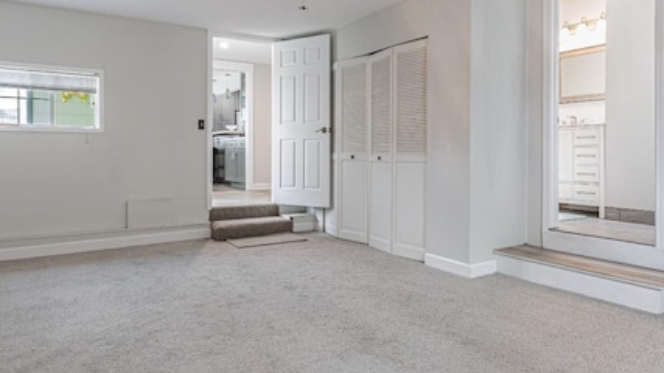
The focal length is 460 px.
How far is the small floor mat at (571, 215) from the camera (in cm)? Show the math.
Endpoints: (557, 216), (588, 216)
Actual size ≈ 34.2 cm
Apparent size = 588 - 557 = 31 px
Distance from the camera = focal length * actual size / apparent size = 460 * 34.2 / 31 = 507.5 cm
